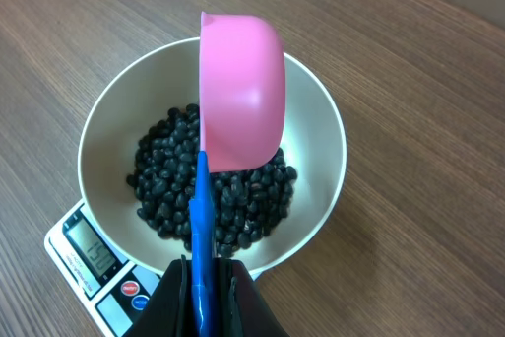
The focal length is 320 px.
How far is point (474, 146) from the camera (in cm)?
28.3
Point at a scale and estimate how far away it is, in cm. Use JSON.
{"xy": [112, 284], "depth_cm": 25.5}
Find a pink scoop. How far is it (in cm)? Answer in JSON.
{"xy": [242, 61], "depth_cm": 12.5}
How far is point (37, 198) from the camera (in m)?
0.312
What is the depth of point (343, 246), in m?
0.263
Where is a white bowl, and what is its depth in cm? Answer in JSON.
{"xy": [155, 86], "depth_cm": 25.0}
